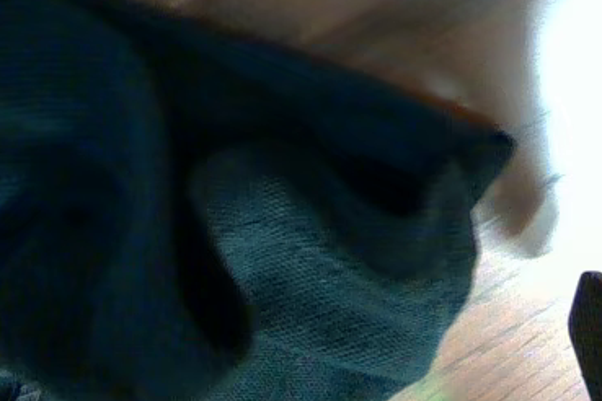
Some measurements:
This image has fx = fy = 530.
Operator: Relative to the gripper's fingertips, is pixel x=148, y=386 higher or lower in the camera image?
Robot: Lower
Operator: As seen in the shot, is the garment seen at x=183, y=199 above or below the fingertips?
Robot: Above
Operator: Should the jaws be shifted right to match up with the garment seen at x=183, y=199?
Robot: No
